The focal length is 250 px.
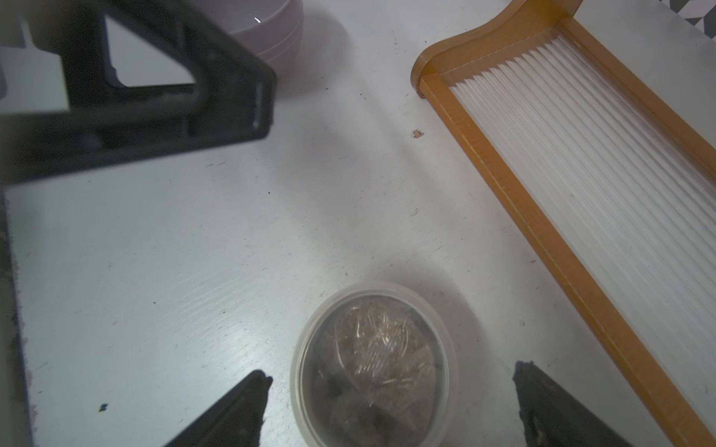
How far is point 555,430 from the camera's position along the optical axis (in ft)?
0.223

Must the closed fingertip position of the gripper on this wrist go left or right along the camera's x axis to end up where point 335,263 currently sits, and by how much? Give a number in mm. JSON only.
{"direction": "left", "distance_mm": 31}

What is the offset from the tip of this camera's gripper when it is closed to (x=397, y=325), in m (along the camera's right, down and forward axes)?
(0.010, -0.008, 0.031)

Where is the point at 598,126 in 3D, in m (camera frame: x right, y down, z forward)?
(0.208, -0.095, 0.235)

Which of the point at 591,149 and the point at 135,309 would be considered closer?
the point at 135,309

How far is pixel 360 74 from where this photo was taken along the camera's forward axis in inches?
10.01

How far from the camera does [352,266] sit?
19.1 centimetres

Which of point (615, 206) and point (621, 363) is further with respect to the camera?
point (615, 206)

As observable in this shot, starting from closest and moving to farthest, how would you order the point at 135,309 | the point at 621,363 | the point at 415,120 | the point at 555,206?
1. the point at 621,363
2. the point at 135,309
3. the point at 555,206
4. the point at 415,120

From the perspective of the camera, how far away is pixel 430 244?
7.81 inches

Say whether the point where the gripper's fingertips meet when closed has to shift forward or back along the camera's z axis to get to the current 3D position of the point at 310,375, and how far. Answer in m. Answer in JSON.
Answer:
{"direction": "forward", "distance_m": 0.025}

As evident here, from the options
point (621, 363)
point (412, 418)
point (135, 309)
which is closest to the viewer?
point (412, 418)

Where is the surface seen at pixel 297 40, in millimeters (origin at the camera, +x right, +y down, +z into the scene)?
(-72, -164, 226)

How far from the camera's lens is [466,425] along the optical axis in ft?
0.523

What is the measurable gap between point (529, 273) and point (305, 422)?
0.177 metres

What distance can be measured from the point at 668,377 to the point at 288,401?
0.821 ft

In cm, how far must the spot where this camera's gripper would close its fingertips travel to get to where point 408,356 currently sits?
3.1

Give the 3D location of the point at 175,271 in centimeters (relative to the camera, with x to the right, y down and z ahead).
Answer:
(-15.2, 2.7, 18.8)

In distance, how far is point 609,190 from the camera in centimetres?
21.4

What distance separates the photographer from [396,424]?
0.378 feet

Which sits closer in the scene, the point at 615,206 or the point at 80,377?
the point at 80,377

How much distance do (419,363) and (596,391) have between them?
0.460 ft

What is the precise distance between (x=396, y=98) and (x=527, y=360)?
0.233 meters

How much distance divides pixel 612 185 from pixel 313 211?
25.5 centimetres

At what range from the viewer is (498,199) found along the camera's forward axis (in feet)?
0.627

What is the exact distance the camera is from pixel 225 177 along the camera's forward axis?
214 millimetres

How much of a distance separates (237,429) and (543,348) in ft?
0.619
